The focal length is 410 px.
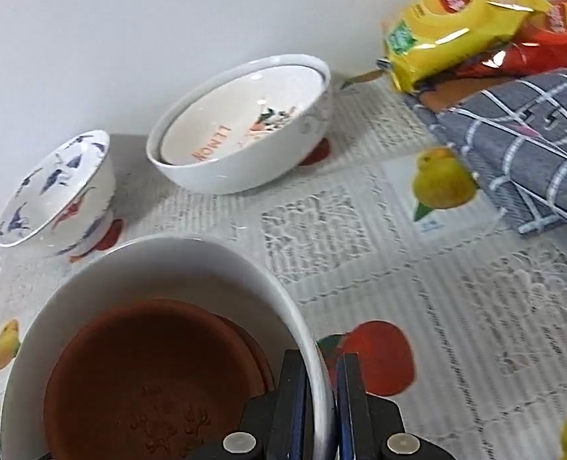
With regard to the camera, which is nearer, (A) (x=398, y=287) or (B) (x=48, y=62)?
(A) (x=398, y=287)

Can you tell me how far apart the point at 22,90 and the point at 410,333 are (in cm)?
51.5

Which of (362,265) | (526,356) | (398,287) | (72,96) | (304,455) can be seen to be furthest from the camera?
(72,96)

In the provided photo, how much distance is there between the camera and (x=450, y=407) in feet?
0.653

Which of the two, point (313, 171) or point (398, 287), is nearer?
point (398, 287)

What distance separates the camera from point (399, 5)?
17.05 inches

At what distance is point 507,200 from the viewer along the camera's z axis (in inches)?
9.82

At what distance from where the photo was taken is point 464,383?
0.205 meters

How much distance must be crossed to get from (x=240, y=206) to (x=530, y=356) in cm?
27.4

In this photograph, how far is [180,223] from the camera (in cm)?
39.9

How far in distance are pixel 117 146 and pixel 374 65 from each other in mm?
344

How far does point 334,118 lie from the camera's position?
0.431 meters

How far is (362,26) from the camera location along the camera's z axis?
448 mm

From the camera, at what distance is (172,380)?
12.9cm

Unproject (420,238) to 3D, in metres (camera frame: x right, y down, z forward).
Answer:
(0.098, 0.006, 0.284)

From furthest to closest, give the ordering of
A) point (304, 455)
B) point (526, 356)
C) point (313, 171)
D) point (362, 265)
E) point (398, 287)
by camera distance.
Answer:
point (313, 171) > point (362, 265) > point (398, 287) > point (526, 356) > point (304, 455)

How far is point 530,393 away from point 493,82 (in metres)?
0.321

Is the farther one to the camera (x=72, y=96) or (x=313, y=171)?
(x=72, y=96)

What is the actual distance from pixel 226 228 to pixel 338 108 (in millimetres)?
191

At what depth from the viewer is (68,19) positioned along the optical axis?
386 millimetres

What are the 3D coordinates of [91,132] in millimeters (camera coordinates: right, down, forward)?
(-237, -121, 457)

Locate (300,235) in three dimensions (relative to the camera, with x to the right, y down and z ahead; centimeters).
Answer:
(1.4, 0.5, 32.8)

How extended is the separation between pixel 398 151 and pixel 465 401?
23.2 centimetres
